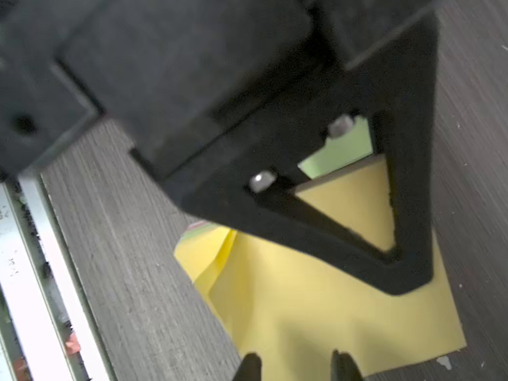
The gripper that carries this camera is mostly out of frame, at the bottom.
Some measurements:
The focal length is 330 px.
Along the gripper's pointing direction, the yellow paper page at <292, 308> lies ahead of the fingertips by 1.9 cm.
